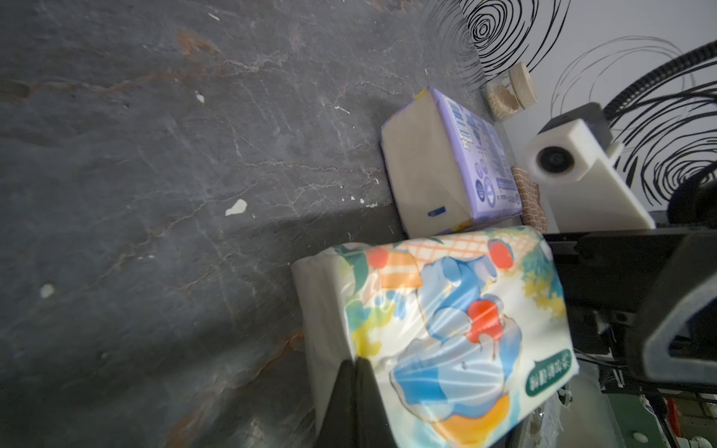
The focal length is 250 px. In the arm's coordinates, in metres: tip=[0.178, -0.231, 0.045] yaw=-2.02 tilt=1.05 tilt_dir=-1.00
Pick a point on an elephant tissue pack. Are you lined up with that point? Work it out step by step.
Elephant tissue pack: at (446, 307)
Going straight down, the gripper lands at: (299, 359)
Offset right in the picture ≈ 0.034 m
Offset up in the picture ≈ 0.021 m
Picture right, in the arm's axes = (cos(yaw), sin(yaw)) = (cos(-2.02), sin(-2.02)) = (-0.434, -0.901)
Picture up, in the arm's axes = (-sin(yaw), cos(yaw)) = (0.901, -0.434)
Move = offset right · picture right + offset up · picture up = 0.034 · (-0.434, -0.901) + 0.021 · (0.901, -0.434) = (0.004, -0.040) m
New position = tip + move = (0.178, -0.231) + (0.004, -0.040) = (0.182, -0.271) m
Distance to move = √(0.004² + (-0.040)²) = 0.040 m
Lined up (within 0.02 m)? 0.040 ≥ 0.02, so no
